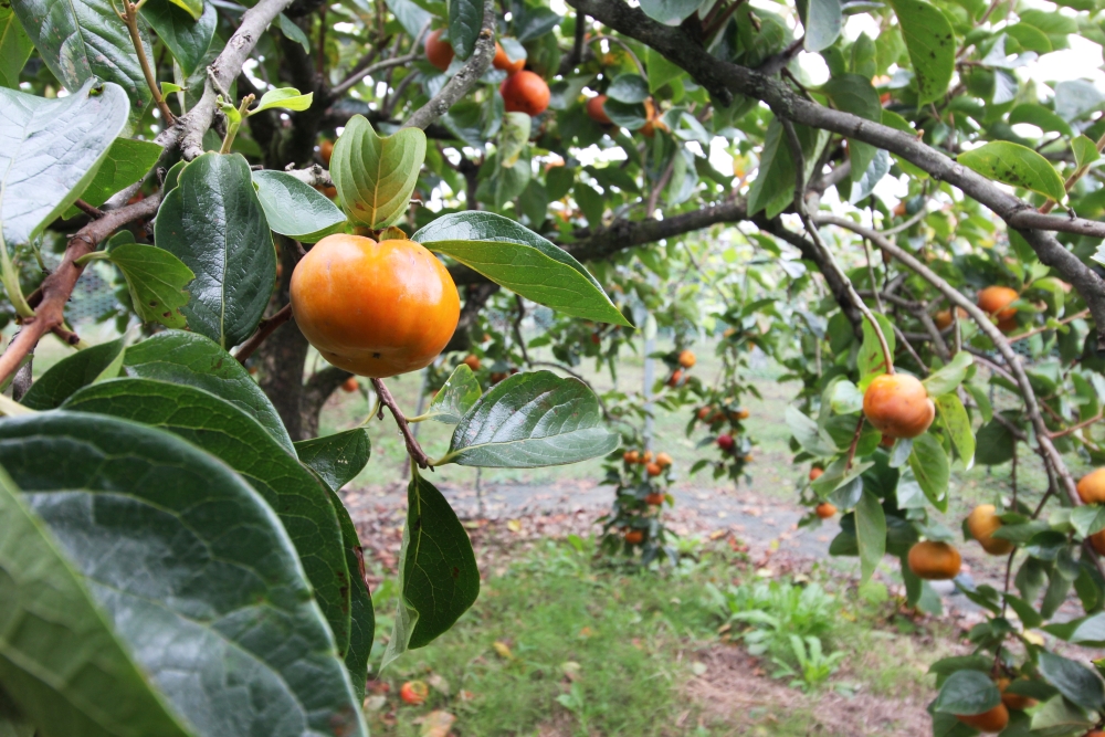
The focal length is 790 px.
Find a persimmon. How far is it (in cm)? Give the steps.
Pixel: (375, 303)
Edge pixels: (291, 283), (454, 325)
Size in pixels = √((454 − 291)² + (325 − 283)²) = 168 px
Physical size ≈ 7.3 cm
Depth = focal length × physical size ÷ size in pixels = 790 × 7.3 ÷ 168 = 34.3 cm
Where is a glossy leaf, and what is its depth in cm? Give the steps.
Pixel: (519, 263)
Edge pixels: (433, 221), (628, 323)
Size in pixels = √((628 − 433)² + (323 − 221)²) = 220 px
Physical size ≈ 9.4 cm
Depth = focal length × physical size ÷ size in pixels = 790 × 9.4 ÷ 220 = 33.8 cm
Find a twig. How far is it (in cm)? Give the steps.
Pixel: (402, 425)
Edge pixels: (375, 379), (431, 470)
Size in pixels = √((431 − 375)² + (470 − 379)²) = 107 px
Physical size ≈ 5.2 cm
Depth = focal length × physical size ÷ size in pixels = 790 × 5.2 ÷ 107 = 38.4 cm
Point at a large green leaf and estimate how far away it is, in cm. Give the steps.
Pixel: (251, 465)
Edge pixels: (116, 379), (348, 571)
Size in pixels = √((348 − 116)² + (571 − 379)²) = 301 px
Physical size ≈ 9.4 cm
Depth = focal length × physical size ÷ size in pixels = 790 × 9.4 ÷ 301 = 24.7 cm
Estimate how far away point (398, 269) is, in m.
0.338
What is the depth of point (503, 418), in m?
0.395
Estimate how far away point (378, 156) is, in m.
0.339
